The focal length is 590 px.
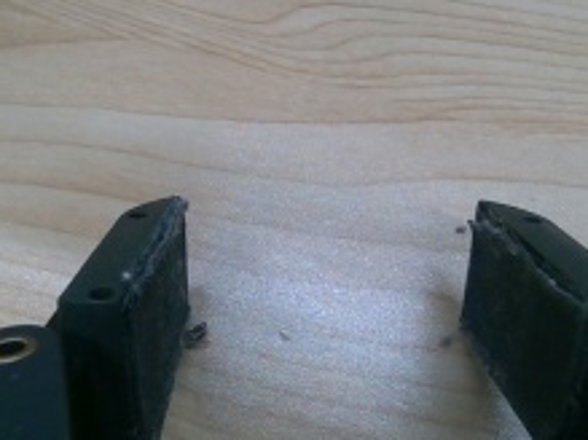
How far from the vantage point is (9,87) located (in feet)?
0.436

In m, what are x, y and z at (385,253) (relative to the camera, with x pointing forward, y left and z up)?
(0.114, -0.018, -0.007)

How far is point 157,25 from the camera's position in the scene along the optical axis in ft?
0.472

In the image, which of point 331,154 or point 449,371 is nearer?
point 449,371

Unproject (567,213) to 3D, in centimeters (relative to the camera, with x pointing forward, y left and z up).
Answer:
(12.0, -5.6, 0.1)

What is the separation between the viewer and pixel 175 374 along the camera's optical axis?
98mm

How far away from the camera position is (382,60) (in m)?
0.140

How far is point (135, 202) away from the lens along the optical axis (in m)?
0.118

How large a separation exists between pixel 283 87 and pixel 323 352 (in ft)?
0.207

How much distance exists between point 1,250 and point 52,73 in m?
0.047

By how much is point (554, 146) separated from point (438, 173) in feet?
0.090

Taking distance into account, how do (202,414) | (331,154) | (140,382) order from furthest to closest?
(331,154) > (202,414) > (140,382)

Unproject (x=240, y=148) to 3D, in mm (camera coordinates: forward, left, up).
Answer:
(126, 12, 15)

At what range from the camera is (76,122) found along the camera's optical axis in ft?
0.421

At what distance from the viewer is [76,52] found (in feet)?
0.456

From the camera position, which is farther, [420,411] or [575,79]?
[575,79]

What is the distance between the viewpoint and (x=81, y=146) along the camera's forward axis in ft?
0.411

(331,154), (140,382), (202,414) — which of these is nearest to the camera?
(140,382)

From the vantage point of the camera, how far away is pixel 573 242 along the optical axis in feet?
0.268

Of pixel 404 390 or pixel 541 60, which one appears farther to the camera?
pixel 541 60

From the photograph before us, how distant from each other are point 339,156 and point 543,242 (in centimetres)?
5.4

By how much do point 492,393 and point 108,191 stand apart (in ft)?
0.272
